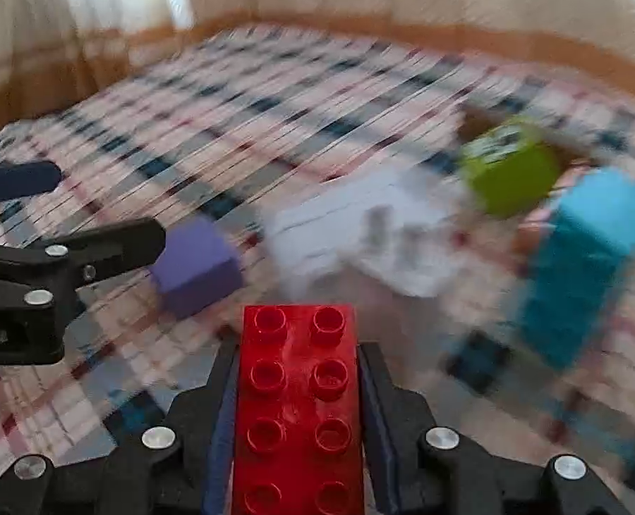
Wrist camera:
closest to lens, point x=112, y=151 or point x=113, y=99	point x=112, y=151
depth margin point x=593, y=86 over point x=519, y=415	17.7 centimeters
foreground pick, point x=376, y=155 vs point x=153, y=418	point x=153, y=418
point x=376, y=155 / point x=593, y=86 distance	23.8 centimeters
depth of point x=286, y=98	34.5 centimeters
